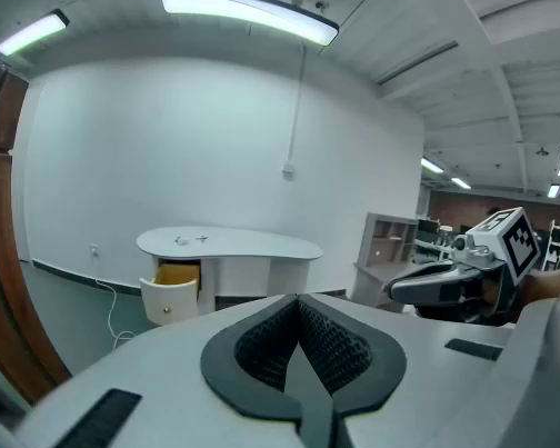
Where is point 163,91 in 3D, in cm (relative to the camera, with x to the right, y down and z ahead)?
(-101.9, -110.6, 104.5)

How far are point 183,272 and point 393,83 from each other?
2587mm

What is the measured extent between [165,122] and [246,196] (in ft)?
3.106

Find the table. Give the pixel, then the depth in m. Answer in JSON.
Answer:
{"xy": [256, 245], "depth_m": 1.131}

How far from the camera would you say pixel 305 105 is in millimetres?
1346

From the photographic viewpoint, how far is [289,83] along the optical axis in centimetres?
126.6

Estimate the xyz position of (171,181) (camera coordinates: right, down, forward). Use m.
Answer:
(-0.904, -0.338, 1.250)

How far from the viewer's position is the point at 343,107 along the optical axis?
143.1 cm

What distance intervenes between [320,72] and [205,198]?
65.57 inches

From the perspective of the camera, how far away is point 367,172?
166.1 centimetres

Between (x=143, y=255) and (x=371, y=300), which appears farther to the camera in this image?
(x=371, y=300)

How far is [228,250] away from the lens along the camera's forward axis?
3.167 feet

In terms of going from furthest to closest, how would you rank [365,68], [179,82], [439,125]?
[439,125] → [365,68] → [179,82]

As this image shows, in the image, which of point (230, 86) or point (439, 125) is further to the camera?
point (439, 125)

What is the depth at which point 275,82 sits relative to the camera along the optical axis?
123.8 centimetres

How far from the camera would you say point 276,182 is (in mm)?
1458

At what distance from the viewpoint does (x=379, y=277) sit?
1.565 metres

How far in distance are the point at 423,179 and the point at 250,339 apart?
5604mm
